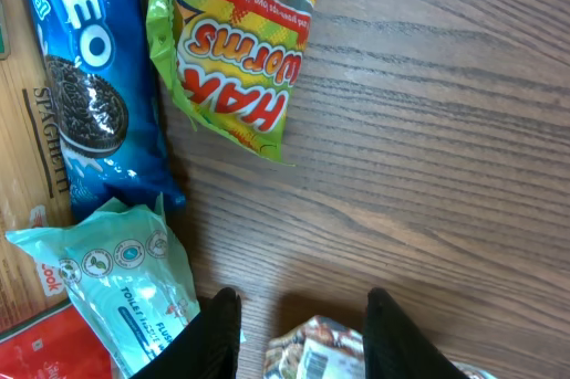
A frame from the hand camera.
Gripper yanks the Oreo pack at [86, 12] sideways, camera view: which way does it go, right or left?
A. right
B. left
Answer:
A.
Taking x to grow rightward, would the offset dx = x_object - x_centre for the teal wipes pack at [117, 258] be negative or positive?
A. positive
B. negative
Answer:
B.
If someone crossed the Oreo pack at [86, 12] over to the gripper's opposite side, would it move left or right as seen by the camera?
A. right
B. left
Answer:
A.
